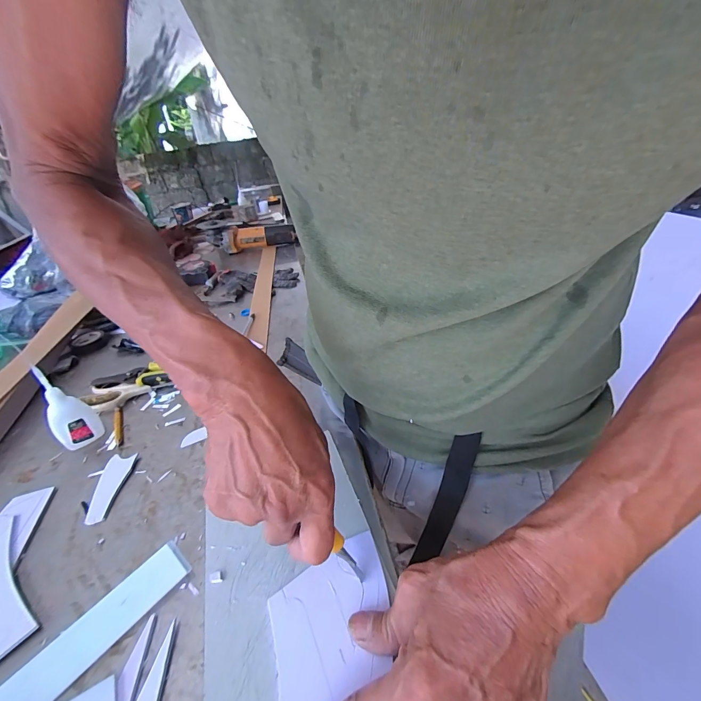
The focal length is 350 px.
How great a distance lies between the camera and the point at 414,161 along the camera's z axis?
6.28 inches

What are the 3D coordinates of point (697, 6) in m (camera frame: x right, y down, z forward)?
(0.103, -0.103, 0.104)

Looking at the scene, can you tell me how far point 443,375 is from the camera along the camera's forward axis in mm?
244

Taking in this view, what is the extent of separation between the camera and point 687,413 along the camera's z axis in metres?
0.187

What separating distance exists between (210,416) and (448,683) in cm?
18.8

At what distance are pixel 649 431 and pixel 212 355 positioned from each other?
25.7 cm

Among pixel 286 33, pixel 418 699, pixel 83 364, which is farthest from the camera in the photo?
pixel 83 364

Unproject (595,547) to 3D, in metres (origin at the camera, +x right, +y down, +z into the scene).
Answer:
(0.130, 0.105, 0.185)

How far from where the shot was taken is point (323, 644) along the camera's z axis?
0.235m

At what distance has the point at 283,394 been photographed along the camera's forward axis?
0.741ft

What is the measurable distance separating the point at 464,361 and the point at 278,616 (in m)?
0.226

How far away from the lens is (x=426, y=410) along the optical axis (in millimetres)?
271

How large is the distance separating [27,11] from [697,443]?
42.4cm

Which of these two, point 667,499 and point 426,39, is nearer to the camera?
point 426,39

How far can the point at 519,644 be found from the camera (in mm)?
178

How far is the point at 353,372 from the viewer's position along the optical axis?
290 mm

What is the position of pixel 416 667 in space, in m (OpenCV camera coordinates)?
(0.034, 0.160, 0.176)

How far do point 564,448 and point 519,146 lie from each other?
266 millimetres

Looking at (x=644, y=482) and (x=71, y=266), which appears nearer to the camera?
(x=644, y=482)

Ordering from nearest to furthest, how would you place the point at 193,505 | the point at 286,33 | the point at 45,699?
the point at 286,33 < the point at 45,699 < the point at 193,505

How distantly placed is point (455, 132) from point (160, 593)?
0.368 meters

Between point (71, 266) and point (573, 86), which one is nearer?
point (573, 86)

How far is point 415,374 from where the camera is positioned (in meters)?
0.253
